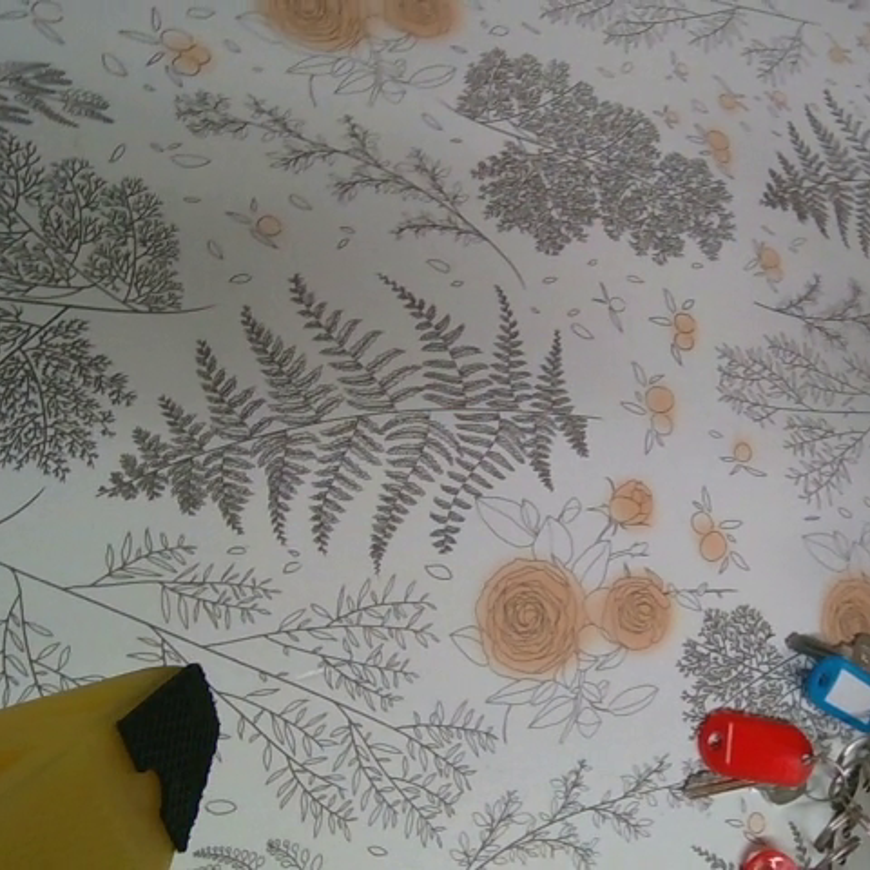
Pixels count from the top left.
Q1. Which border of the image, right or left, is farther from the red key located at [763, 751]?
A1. left

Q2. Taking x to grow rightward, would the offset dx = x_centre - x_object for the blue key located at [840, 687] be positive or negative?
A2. negative

